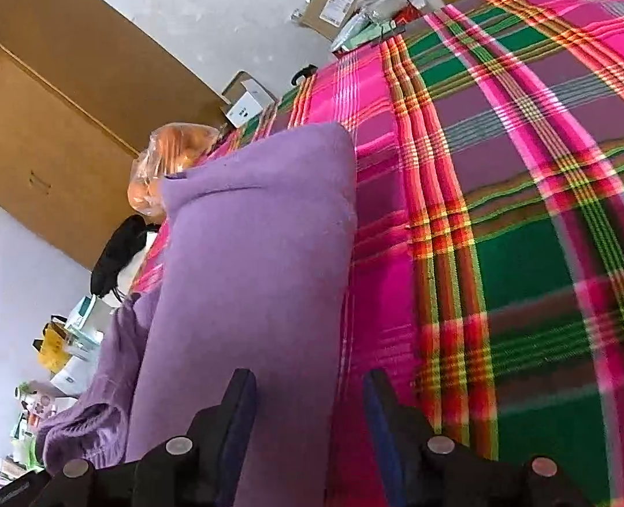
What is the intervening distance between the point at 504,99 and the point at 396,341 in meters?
0.16

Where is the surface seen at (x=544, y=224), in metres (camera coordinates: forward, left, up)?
(0.124, -0.096, 0.014)

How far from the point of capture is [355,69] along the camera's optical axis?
0.37 metres

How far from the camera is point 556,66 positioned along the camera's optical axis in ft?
0.54

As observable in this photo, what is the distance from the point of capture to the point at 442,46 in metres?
0.27

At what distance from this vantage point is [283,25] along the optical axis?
1108 millimetres

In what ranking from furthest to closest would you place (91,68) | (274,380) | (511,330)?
(91,68) → (274,380) → (511,330)

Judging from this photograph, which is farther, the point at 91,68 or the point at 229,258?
the point at 91,68

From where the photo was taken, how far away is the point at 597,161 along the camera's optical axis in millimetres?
118

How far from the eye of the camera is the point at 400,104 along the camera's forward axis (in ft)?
0.83

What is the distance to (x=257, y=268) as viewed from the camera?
15.4cm

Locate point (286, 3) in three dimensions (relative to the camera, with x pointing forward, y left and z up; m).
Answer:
(1.038, 0.087, 0.901)

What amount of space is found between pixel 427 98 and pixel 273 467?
24.9cm

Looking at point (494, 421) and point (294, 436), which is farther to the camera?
point (294, 436)

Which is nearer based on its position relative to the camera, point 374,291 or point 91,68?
point 374,291

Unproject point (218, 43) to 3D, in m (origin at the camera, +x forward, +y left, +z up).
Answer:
(1.173, 0.359, 0.826)

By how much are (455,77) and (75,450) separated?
0.41 m

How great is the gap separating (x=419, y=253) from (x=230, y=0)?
4.338ft

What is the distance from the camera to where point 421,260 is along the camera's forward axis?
6.25 inches

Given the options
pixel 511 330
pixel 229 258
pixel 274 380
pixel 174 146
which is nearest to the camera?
pixel 511 330

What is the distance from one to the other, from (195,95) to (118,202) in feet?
1.69

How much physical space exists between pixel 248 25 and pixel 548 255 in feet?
4.44

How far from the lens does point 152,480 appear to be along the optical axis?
60mm
